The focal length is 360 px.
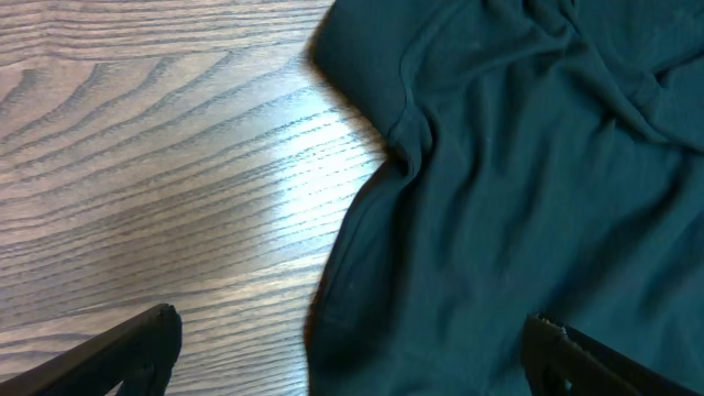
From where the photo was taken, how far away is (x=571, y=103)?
242 millimetres

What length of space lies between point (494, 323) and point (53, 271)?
25.1cm

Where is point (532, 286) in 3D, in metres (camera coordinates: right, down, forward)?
(0.121, 0.059, 0.239)

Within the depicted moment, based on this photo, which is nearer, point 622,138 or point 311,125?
point 311,125

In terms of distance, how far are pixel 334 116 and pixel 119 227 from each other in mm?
128

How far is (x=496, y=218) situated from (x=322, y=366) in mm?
142

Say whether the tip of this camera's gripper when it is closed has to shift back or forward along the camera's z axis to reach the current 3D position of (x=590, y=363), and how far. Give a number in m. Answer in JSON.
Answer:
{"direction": "back", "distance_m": 0.027}

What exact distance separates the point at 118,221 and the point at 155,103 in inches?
2.50

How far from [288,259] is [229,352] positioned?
0.197ft

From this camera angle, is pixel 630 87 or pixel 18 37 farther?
pixel 630 87

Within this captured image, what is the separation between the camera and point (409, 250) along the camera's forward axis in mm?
215

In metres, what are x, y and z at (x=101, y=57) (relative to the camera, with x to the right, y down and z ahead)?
(-0.126, -0.071, 0.177)

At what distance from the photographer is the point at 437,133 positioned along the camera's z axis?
0.709ft

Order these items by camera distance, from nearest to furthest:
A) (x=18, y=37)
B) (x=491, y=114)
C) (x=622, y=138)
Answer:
1. (x=18, y=37)
2. (x=491, y=114)
3. (x=622, y=138)

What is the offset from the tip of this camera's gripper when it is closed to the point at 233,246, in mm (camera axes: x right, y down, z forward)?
(-64, -8, 100)

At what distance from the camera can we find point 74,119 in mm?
175

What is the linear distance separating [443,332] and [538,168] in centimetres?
12.5

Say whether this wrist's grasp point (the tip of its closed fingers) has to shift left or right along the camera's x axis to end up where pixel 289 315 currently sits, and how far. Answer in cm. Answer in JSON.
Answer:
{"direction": "left", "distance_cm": 3.5}

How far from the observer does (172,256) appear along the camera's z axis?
0.187m

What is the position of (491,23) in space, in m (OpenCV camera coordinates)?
(0.089, -0.113, 0.229)

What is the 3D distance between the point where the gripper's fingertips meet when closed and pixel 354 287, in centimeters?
11.7

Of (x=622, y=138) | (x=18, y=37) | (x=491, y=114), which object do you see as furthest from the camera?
(x=622, y=138)

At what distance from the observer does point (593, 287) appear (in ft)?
0.819

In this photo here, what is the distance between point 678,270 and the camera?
268mm

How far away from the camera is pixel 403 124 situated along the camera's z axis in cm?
20.6

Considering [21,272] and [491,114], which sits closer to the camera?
[21,272]

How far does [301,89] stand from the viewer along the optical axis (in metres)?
0.202
